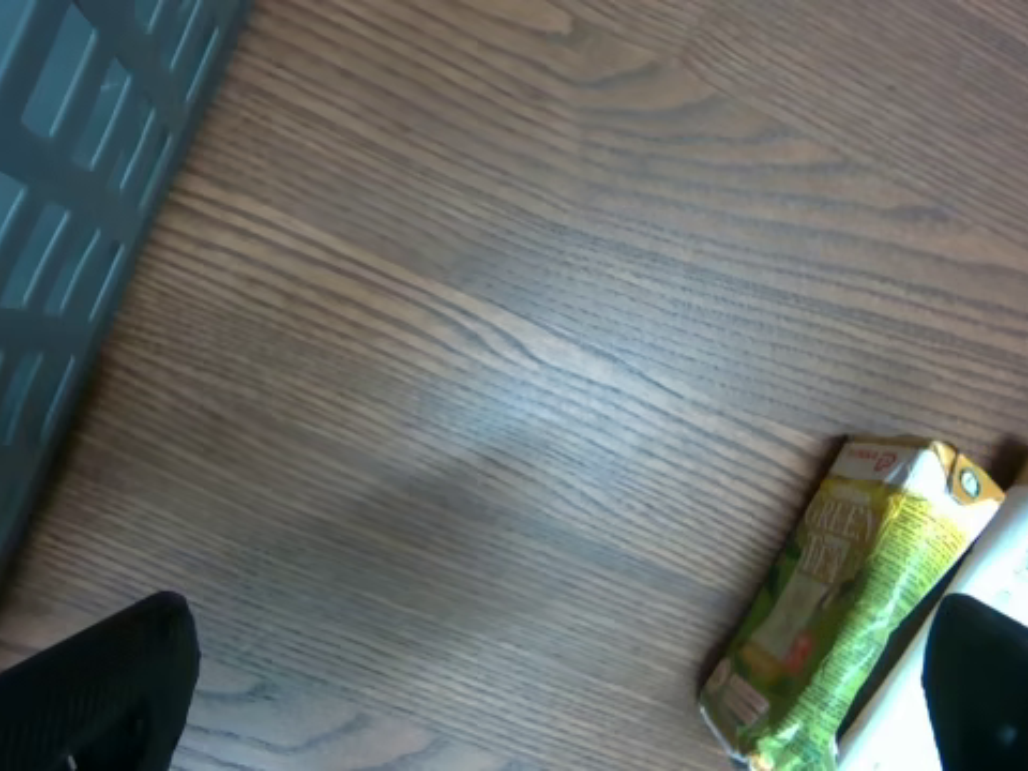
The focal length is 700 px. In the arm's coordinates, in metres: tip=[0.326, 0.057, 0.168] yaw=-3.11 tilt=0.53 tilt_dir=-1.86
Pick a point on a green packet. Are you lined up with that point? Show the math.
Green packet: pixel (904, 502)
Spot straight below the gripper: (462, 494)
Error right in the image ≈ 0.151 m
Error up in the image ≈ 0.001 m
Image right, in the arm's axes = (cos(yaw), sin(yaw)) = (cos(-3.11), sin(-3.11)) = (-1.000, -0.032)
Image up, in the arm's axes = (-sin(yaw), cos(yaw)) = (0.032, -1.000)
Move = error right × image right + error up × image up = 0.151 × (-1.000, -0.032) + 0.001 × (0.032, -1.000) = (-0.151, -0.006) m
Target = tip + move = (0.326, 0.057) + (-0.151, -0.006) = (0.175, 0.051) m
Length of the move = √((-0.151)² + (-0.006)²) = 0.151 m
Lined up (within 0.02 m)? 0.151 ≥ 0.02, so no
